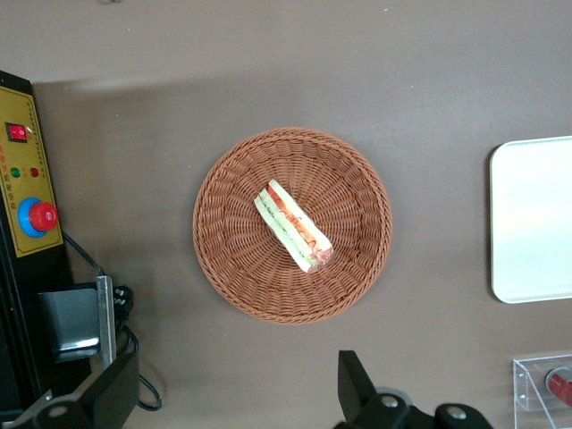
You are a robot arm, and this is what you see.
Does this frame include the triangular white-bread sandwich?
Yep.
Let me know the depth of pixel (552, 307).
Approximately 22.9 in.
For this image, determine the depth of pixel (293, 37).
Approximately 20.8 in.
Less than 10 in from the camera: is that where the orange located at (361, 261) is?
I can't tell, because I don't see any orange.
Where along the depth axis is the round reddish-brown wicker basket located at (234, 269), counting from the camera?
Approximately 21.9 in.
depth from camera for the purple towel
I don't see the purple towel anywhere in the frame.
